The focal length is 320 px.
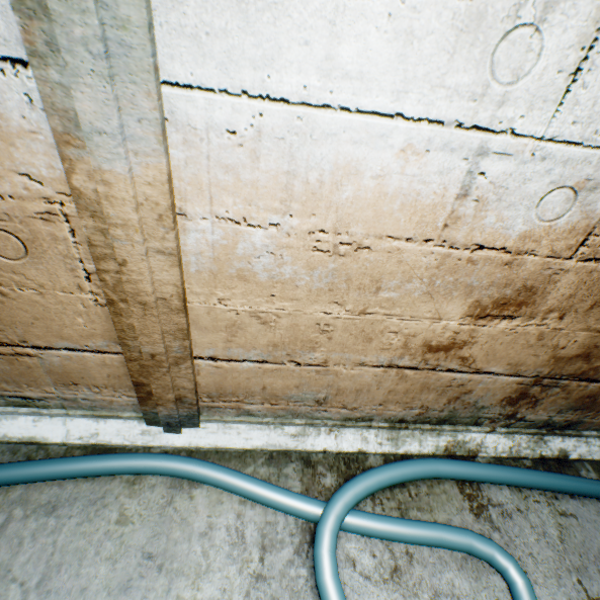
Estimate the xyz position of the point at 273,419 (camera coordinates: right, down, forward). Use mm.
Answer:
(-134, 614, 1687)

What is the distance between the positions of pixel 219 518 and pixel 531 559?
4.73 feet

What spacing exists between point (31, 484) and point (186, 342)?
1.04m

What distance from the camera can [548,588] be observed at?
4.68ft

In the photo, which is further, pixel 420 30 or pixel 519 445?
pixel 519 445

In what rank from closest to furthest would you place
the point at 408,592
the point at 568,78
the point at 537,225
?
the point at 568,78, the point at 537,225, the point at 408,592

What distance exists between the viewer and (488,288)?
3.83ft

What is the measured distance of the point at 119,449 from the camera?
1649 mm

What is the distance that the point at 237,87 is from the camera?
2.48 ft

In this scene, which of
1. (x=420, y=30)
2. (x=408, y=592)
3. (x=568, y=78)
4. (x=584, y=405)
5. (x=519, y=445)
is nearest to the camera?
(x=420, y=30)

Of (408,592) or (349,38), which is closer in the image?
(349,38)

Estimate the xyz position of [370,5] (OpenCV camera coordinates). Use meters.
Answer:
(0.15, -0.62, 0.67)

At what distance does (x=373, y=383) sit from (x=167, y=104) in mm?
1324

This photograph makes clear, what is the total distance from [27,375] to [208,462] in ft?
2.89

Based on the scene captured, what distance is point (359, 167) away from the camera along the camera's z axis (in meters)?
0.88

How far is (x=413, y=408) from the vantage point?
1666mm

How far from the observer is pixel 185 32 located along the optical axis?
0.69 meters

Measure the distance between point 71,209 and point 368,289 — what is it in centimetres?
96

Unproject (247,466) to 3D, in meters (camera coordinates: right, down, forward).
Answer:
(-0.26, 0.84, 1.66)

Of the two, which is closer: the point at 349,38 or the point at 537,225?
the point at 349,38

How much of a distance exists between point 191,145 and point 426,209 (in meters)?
0.69

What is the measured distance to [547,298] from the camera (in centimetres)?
121

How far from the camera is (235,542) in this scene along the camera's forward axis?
1419 millimetres
